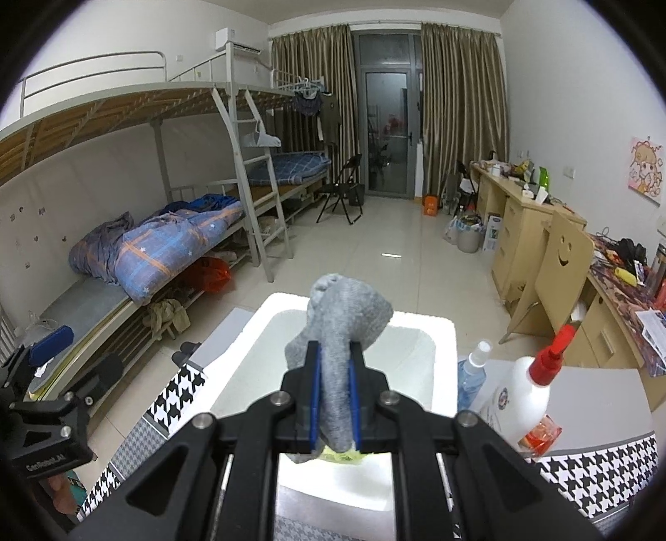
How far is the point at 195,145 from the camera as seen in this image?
6.962 feet

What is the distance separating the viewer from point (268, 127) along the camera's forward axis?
10.320ft

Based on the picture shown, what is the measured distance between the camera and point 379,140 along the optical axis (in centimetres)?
320.0

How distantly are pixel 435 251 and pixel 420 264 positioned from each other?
0.31 m

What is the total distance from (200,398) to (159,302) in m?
1.58

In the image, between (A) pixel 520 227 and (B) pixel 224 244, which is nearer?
(A) pixel 520 227

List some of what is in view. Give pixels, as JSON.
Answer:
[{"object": "small clear spray bottle", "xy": [473, 375]}]

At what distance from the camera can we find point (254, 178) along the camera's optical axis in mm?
2764

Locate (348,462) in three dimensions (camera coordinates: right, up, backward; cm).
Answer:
(1.5, -18.8, -21.8)

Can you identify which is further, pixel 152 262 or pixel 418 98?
pixel 418 98

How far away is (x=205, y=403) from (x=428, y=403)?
152mm

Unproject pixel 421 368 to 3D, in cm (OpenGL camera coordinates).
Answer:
(7.5, -7.3, -20.0)

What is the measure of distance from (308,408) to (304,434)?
0.033 ft

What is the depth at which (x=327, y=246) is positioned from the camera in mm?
2327

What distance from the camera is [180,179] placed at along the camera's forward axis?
81.19 inches

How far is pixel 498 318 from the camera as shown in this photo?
143.9 cm

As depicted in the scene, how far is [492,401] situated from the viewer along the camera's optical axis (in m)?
0.21

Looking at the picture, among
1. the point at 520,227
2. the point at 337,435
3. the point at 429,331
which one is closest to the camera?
the point at 337,435
